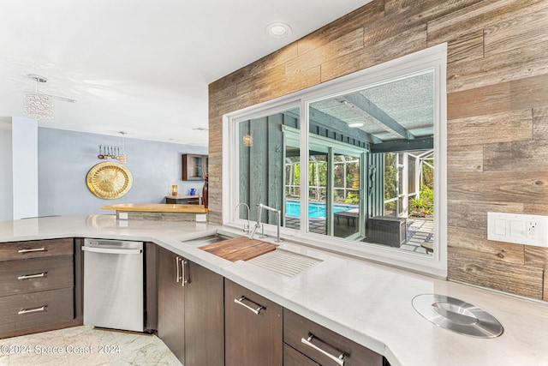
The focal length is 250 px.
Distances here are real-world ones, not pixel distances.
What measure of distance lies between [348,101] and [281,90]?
519mm

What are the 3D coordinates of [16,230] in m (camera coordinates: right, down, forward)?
(-2.27, 0.42, 2.17)

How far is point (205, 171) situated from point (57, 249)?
551cm

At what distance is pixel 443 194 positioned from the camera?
1194 millimetres

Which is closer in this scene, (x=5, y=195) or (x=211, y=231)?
(x=211, y=231)

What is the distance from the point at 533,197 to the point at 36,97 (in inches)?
147

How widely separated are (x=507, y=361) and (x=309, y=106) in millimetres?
1652

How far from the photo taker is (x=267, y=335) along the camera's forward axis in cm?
109

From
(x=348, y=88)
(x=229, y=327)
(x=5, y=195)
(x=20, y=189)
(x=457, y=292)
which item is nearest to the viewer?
(x=457, y=292)

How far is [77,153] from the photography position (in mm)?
5199

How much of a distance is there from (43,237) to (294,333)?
2.22 metres

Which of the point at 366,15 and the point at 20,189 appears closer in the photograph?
the point at 366,15

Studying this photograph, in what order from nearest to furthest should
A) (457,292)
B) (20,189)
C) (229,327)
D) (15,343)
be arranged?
1. (457,292)
2. (229,327)
3. (15,343)
4. (20,189)

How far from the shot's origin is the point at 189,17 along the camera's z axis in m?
1.58

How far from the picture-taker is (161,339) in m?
1.96

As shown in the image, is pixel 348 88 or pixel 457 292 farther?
pixel 348 88

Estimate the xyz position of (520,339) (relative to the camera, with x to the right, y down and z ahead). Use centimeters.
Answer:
(74, 47, 74)

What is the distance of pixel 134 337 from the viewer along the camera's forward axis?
2.09 m

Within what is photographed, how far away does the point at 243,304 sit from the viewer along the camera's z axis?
1190 mm

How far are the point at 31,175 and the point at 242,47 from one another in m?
4.22

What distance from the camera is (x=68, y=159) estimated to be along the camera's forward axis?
16.7 feet

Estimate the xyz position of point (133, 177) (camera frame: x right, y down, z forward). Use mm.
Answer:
(-3449, -147, 6027)

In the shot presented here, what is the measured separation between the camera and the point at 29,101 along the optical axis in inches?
93.7
